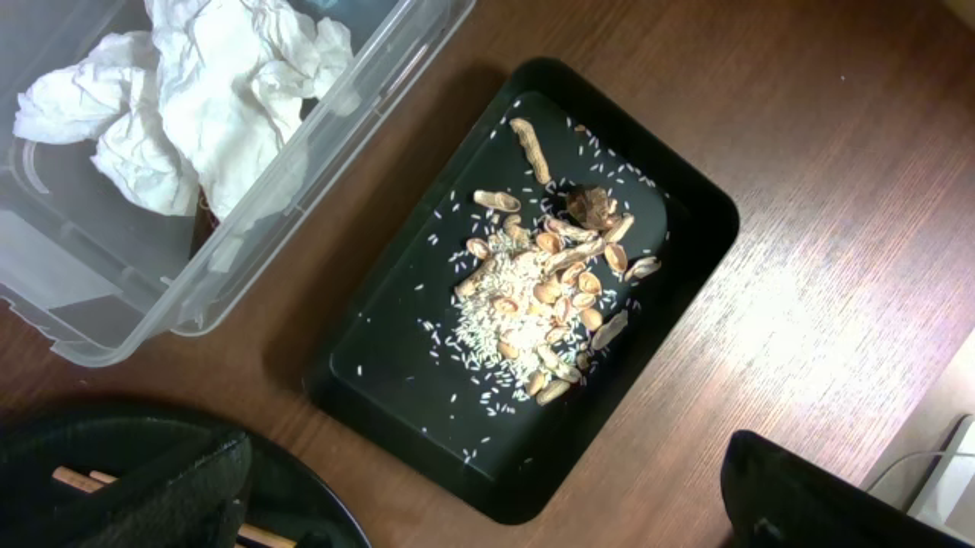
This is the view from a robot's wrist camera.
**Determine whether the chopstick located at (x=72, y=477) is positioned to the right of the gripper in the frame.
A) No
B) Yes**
A

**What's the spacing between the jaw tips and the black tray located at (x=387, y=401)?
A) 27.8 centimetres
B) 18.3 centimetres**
A

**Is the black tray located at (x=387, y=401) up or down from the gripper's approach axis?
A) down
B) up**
A

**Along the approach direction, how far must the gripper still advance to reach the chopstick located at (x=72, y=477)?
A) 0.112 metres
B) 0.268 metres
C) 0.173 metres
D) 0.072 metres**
C

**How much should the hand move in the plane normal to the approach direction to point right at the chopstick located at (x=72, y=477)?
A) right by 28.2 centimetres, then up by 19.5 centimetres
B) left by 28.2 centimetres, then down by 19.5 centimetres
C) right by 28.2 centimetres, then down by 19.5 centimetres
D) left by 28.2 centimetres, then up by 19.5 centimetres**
B

